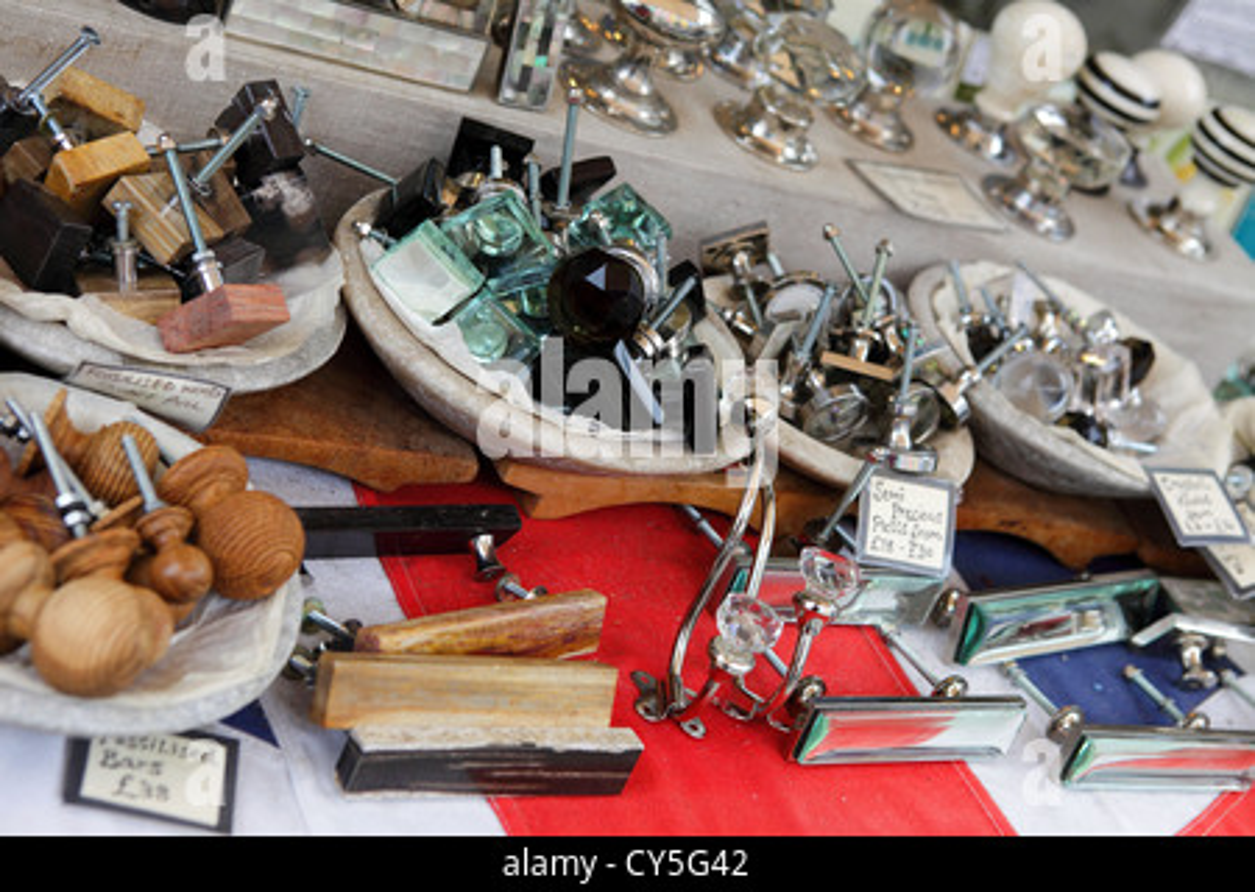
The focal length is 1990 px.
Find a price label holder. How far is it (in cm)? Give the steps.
Position in the image: (157, 776)
Endpoints: (68, 767), (232, 784)
Span in pixels = √((232 - 68)² + (784 - 767)²) = 165 px
Physical span ≈ 6.7 cm
Distance from the camera = focal length × physical span / span in pixels = 1990 × 6.7 / 165 = 80.8 cm
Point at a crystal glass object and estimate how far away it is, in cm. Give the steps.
Position in the image: (793, 90)
Endpoints: (754, 154), (829, 29)
Span in pixels = √((829 - 754)² + (154 - 29)²) = 146 px
Physical span ≈ 9.2 cm
Distance from the camera = focal length × physical span / span in pixels = 1990 × 9.2 / 146 = 125.4 cm
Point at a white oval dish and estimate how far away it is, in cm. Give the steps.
Position in the image: (506, 402)
Endpoints: (344, 299), (720, 469)
Span in pixels = √((720 - 344)² + (469 - 299)²) = 413 px
Physical span ≈ 20.1 cm
Distance from the camera = focal length × physical span / span in pixels = 1990 × 20.1 / 413 = 96.8 cm
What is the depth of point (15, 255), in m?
0.895
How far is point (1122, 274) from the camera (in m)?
1.353
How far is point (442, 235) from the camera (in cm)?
97.9
